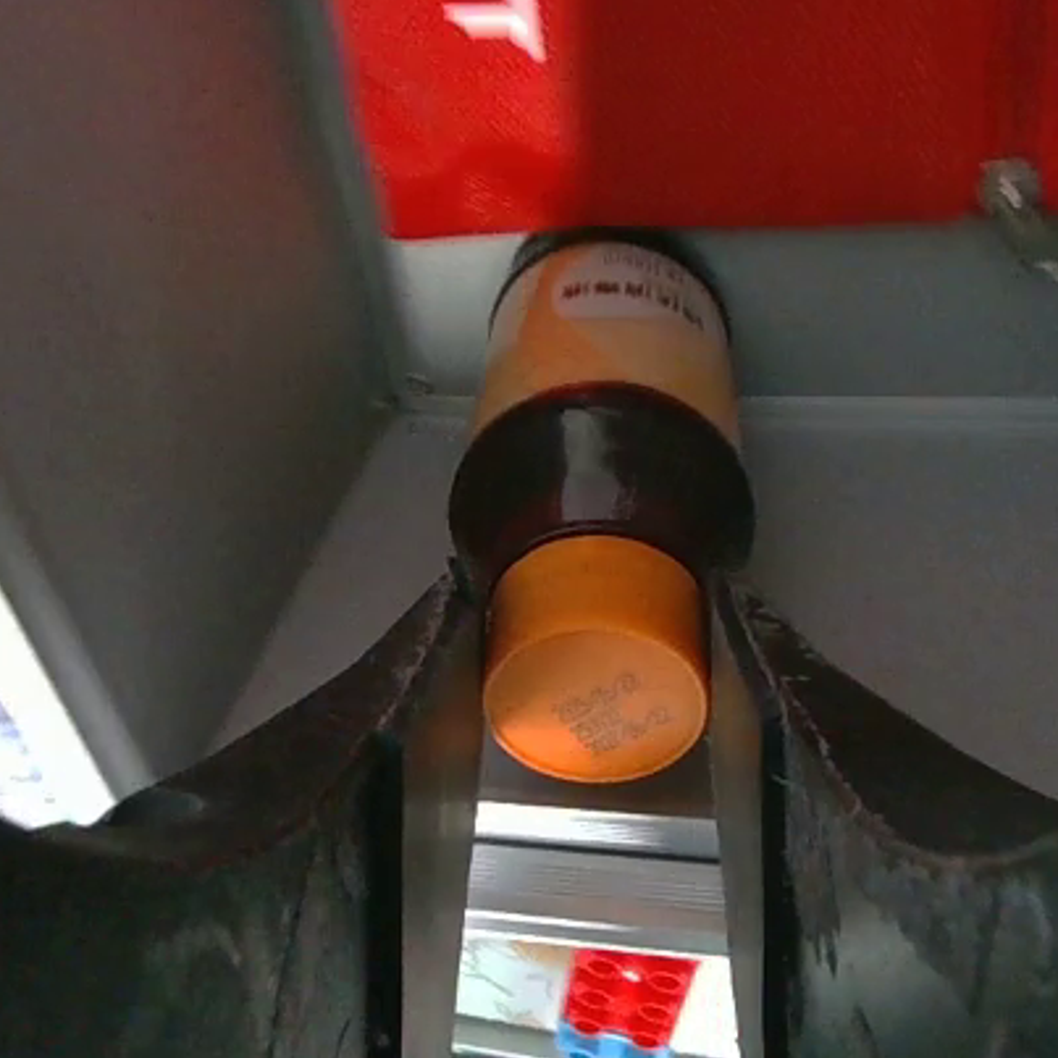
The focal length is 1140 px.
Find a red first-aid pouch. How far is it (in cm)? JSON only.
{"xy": [710, 14], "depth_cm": 17.0}
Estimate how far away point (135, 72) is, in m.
0.151
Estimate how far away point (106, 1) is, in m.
0.143
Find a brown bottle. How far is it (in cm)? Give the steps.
Position in the image: (602, 494)
Edge pixels: (450, 506), (752, 506)
Span in pixels = 752 − 450 = 302 px
Real span ≈ 4.0 cm
Depth = focal length × real span ÷ span in pixels = 1140 × 4.0 ÷ 302 = 15.1 cm
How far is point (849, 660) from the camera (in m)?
0.177
